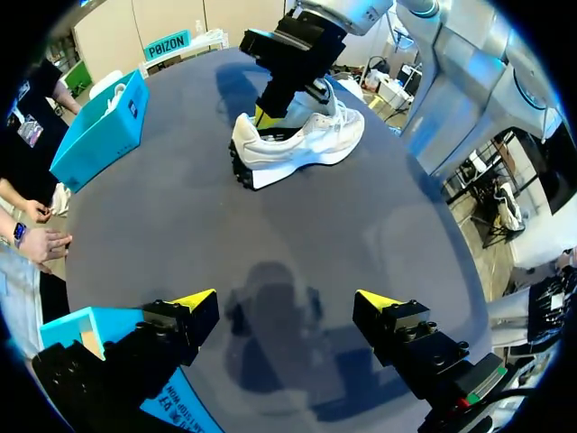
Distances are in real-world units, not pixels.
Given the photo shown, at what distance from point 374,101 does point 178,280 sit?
2482mm

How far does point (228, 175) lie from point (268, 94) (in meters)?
0.166

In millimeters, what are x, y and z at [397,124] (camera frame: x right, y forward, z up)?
(1217, 1658, 1060)

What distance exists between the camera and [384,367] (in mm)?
216

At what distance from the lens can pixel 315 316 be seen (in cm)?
25.1

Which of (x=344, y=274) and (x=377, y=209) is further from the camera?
(x=377, y=209)

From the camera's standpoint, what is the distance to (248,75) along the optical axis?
1.646 feet

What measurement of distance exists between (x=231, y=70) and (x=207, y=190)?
54.1 centimetres

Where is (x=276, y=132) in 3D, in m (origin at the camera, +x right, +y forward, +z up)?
(-0.020, 0.324, 0.163)

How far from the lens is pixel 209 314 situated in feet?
0.284

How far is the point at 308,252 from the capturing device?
28.8cm

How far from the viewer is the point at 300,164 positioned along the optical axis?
1.080 feet

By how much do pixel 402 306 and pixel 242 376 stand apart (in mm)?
264

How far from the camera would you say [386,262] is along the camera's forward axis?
0.287 metres

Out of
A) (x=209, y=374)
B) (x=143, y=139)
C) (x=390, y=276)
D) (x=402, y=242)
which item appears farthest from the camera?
(x=143, y=139)

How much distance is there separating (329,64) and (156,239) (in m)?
0.377

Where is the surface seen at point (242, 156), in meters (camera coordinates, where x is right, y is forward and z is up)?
(-0.065, 0.266, 0.095)

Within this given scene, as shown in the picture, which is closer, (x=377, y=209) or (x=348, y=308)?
(x=348, y=308)

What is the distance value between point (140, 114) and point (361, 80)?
2.260 m

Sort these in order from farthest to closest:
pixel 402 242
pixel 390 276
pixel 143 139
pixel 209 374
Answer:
pixel 143 139 → pixel 402 242 → pixel 390 276 → pixel 209 374

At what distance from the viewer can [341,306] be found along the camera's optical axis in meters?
0.258

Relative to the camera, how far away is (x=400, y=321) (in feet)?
0.200

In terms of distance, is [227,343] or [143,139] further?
[143,139]
